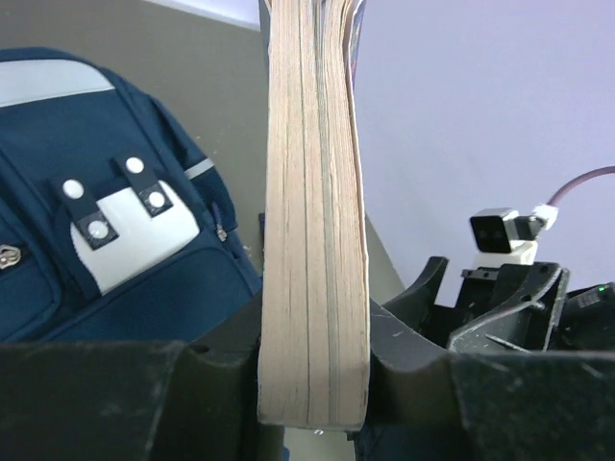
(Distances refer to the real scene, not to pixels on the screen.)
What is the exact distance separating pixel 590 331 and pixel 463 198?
0.394 m

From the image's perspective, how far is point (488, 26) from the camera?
1.979 feet

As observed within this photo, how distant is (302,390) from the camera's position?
0.074m

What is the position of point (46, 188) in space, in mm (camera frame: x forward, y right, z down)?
(264, -189, -30)

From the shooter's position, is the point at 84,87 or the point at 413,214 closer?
the point at 84,87

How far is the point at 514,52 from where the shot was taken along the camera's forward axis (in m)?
0.592

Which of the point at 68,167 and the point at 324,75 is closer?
the point at 324,75

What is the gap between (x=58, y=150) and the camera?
279 mm

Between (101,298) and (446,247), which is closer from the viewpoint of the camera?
(101,298)

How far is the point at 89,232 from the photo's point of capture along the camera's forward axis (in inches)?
10.74

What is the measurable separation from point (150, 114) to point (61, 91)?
3.57 inches

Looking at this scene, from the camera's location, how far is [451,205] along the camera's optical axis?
70.7 cm

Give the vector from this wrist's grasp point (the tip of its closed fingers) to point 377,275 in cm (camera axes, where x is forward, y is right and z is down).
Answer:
(55.5, 12.0, 6.3)

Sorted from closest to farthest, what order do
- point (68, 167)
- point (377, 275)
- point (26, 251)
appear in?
point (26, 251)
point (68, 167)
point (377, 275)

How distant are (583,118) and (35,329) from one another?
71.2 cm

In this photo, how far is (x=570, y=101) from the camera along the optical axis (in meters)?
0.569

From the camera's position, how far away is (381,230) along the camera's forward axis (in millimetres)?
801

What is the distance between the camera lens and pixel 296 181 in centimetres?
8.7

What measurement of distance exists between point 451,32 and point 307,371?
712 millimetres

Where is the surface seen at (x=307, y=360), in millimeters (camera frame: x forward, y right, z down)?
(75, -1, 26)

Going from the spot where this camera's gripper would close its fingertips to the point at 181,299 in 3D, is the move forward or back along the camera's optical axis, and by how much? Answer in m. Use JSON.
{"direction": "forward", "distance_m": 0.162}

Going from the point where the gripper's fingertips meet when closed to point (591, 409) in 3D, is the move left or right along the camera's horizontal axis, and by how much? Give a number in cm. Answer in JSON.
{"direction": "right", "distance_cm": 2.3}

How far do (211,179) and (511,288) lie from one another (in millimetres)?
315

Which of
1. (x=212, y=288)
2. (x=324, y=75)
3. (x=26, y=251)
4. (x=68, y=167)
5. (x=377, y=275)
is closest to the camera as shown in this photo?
(x=324, y=75)

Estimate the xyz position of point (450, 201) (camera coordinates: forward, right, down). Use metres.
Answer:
(0.707, 0.260, -0.057)

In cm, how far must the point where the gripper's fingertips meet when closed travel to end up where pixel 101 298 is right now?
19.1

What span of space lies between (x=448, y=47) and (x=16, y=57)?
61.3 centimetres
